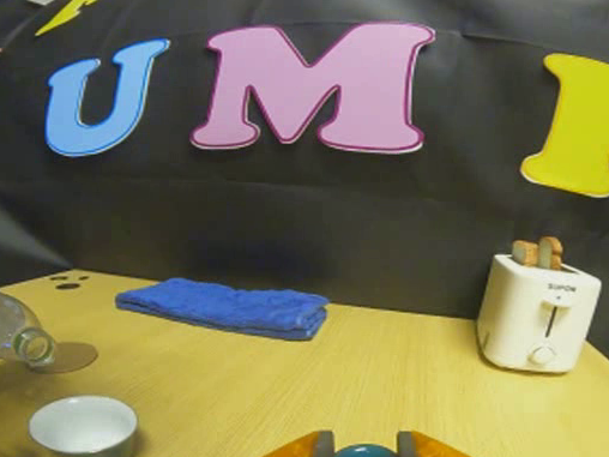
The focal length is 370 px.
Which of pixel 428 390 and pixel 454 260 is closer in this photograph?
pixel 428 390

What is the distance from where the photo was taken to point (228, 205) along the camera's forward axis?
2.053ft

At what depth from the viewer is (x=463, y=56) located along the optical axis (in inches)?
17.85

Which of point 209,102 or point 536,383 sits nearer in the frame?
point 536,383

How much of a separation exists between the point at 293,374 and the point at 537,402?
273mm

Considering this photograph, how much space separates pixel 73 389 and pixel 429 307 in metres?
0.552

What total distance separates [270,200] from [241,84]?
0.799 ft

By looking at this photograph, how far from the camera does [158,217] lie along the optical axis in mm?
672

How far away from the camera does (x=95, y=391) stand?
0.286m

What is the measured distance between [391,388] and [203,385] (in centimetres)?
19.5

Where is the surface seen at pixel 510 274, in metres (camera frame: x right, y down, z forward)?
(0.244, 0.051, 0.383)

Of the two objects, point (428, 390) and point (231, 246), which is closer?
point (428, 390)

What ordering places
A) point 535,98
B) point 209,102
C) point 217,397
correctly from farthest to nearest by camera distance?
point 209,102 → point 535,98 → point 217,397

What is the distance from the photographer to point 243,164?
1.962ft

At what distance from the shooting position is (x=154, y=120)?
612mm

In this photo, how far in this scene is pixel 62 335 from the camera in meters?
0.417

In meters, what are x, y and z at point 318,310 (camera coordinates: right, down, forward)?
(0.020, 0.139, 0.539)

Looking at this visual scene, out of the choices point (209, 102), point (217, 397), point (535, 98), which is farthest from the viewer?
point (209, 102)

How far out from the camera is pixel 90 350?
0.378m

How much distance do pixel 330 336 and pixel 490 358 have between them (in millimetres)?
217

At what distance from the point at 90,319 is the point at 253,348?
29.5 centimetres

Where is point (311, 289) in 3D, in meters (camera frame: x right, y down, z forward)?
(0.011, 0.120, 0.626)

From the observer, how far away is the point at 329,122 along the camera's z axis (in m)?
0.543
